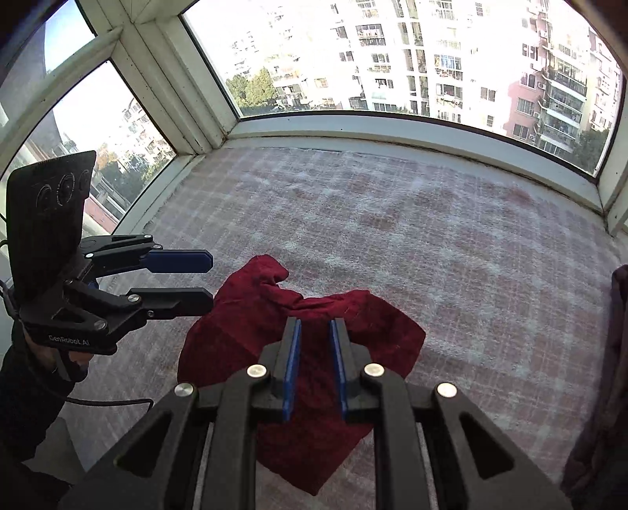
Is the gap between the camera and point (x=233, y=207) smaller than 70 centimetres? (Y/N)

Y

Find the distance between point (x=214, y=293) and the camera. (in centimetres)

approx. 24.2 centimetres

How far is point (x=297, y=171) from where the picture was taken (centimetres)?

approx. 30.5 centimetres

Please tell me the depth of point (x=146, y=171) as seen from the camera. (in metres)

approx. 0.392 metres

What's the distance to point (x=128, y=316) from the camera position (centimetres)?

approx. 9.9 centimetres

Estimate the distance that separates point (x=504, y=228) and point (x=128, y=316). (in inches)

approx. 11.9 inches

